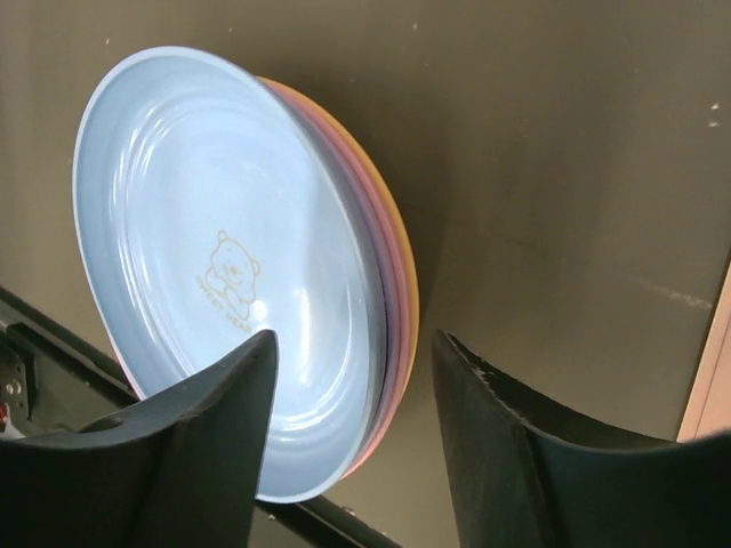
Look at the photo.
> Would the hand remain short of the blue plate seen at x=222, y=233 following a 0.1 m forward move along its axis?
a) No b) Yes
a) No
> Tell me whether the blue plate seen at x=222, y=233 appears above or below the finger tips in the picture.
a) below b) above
b) above
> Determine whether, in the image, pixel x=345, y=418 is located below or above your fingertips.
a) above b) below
b) below
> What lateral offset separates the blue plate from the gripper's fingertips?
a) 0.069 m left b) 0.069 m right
a) 0.069 m left
